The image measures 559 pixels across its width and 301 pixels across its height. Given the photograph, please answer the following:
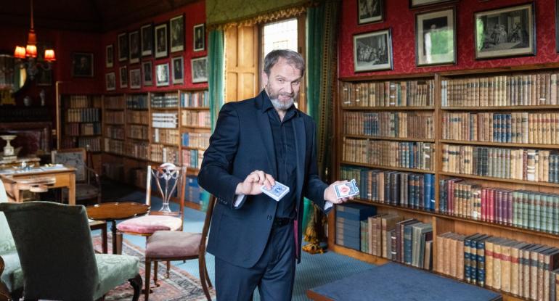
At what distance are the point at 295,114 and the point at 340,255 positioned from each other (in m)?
3.58

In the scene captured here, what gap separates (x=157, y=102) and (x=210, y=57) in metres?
2.14

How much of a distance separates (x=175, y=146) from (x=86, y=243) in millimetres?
5973

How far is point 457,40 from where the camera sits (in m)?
4.73

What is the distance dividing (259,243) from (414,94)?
3296 mm

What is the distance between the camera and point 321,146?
19.3ft

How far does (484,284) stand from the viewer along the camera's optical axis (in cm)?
439

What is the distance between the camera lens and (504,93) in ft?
14.2

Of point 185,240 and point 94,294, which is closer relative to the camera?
point 94,294

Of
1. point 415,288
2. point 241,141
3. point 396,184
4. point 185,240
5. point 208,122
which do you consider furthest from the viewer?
point 208,122

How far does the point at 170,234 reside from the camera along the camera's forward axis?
4426 mm

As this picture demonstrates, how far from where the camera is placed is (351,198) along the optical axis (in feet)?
7.76

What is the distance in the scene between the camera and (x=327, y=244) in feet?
19.6

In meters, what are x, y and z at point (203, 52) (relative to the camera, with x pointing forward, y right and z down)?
(8.27, -1.22, -1.57)

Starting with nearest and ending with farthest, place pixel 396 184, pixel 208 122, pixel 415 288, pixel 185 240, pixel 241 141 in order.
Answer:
pixel 241 141, pixel 415 288, pixel 185 240, pixel 396 184, pixel 208 122

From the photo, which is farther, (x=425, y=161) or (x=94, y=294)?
(x=425, y=161)

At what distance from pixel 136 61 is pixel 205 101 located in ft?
9.16

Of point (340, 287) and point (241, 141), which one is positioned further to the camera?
point (340, 287)

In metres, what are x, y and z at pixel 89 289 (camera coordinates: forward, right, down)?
(3.19, -1.18, 0.86)

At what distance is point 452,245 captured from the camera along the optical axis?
4586 millimetres

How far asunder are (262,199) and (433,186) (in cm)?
310

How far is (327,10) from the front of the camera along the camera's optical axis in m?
5.76

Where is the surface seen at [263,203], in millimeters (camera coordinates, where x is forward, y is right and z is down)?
(2244, -71, 231)
